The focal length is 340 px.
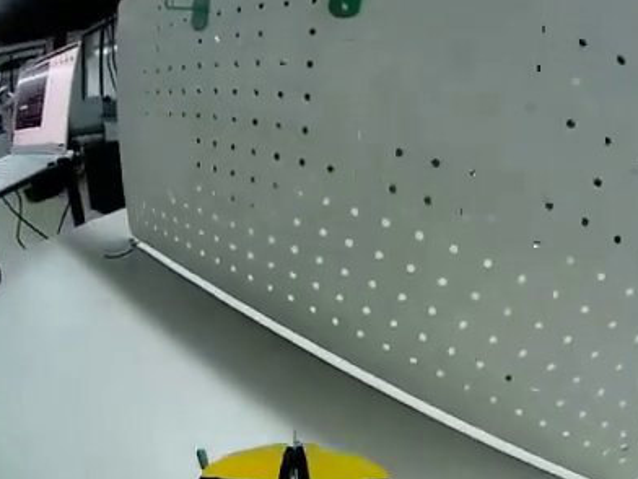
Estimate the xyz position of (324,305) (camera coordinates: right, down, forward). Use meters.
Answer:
(0.005, 0.059, 0.303)

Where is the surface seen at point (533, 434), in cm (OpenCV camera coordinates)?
(18.6, 15.4, 21.4)

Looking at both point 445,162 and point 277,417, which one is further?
point 277,417

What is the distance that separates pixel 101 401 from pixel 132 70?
0.381 m

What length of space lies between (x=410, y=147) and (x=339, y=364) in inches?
8.16

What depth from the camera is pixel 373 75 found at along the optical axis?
211 millimetres

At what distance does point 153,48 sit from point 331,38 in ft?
0.761

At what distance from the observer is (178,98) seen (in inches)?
12.68

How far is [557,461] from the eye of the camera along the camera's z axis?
0.203 meters

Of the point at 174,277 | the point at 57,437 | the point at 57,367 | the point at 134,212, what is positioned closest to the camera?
the point at 57,437

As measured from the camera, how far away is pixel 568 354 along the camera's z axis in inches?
7.33

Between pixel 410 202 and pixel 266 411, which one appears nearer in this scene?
pixel 410 202

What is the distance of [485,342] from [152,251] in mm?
441

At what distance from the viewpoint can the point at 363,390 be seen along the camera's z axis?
0.292 metres

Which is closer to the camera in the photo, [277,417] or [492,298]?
[492,298]

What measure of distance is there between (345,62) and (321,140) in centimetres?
6.2

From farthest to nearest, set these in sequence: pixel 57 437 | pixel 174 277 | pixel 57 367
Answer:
pixel 174 277 → pixel 57 367 → pixel 57 437

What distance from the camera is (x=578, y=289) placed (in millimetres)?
174

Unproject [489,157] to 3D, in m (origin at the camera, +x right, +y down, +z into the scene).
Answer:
(0.104, -0.052, 0.188)

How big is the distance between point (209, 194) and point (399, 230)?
203 mm

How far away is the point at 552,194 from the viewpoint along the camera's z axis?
0.561 feet

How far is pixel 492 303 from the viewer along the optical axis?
214 mm

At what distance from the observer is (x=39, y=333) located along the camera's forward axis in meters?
0.283
